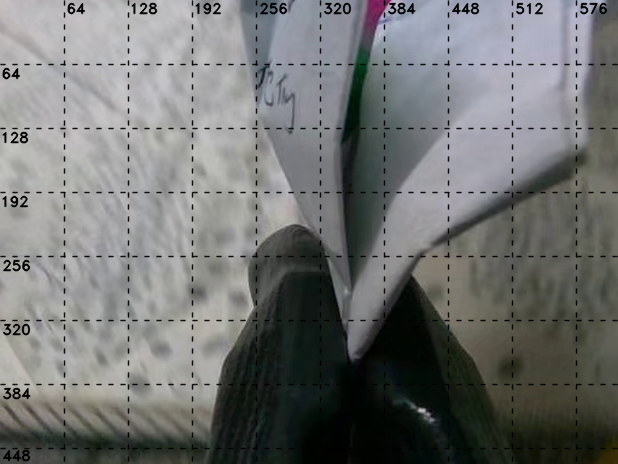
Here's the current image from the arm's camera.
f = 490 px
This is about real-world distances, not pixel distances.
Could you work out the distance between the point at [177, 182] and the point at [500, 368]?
Roughly 147mm.
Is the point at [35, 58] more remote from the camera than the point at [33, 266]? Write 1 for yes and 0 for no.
1
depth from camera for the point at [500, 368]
Roughly 152mm.
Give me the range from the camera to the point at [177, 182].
Roughly 216mm.
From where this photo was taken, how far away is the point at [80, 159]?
Roughly 230mm.
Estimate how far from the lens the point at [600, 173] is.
Roughly 215mm.
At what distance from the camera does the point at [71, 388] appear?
Roughly 148mm.
